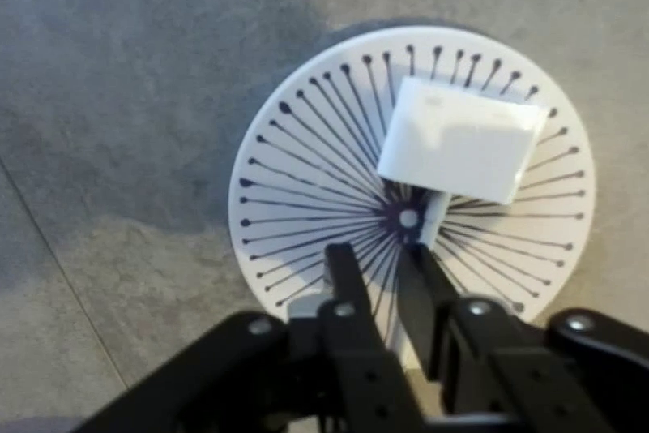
Lengthwise, the white block at x=461, y=139 comes in at around 3.7cm.
The breadth of the white block at x=461, y=139 is about 2.5cm.
The white block at x=461, y=139 lies at roughly 15.2cm from the camera.
From the viewpoint of this photo, the patterned round disc at x=313, y=200 is 16.8cm away.
